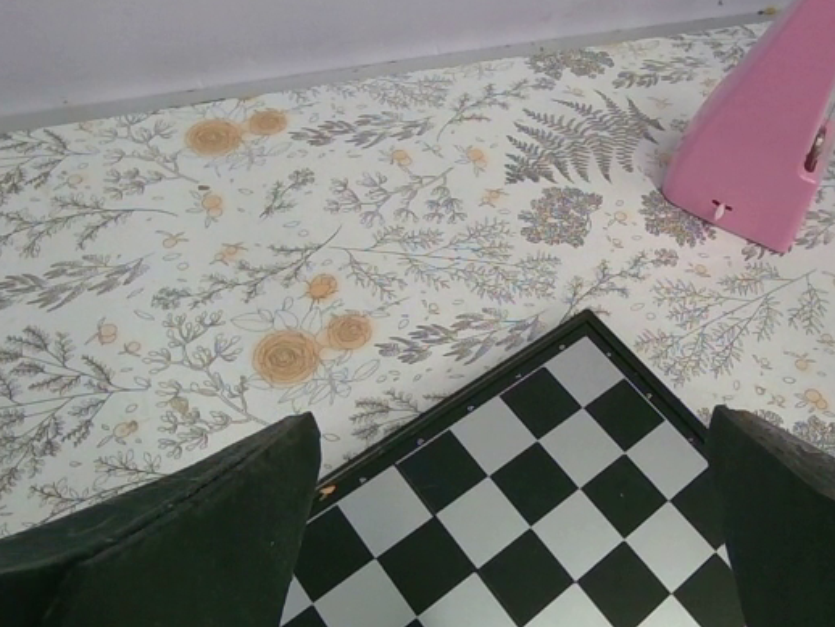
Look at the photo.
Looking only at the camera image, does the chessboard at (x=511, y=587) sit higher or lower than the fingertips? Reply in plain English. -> In the camera image, the chessboard at (x=511, y=587) appears lower than the fingertips.
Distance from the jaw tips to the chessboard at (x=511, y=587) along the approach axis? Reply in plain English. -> About 45 millimetres along the axis.
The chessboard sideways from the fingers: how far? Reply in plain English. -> Should be 3 millimetres to the left.
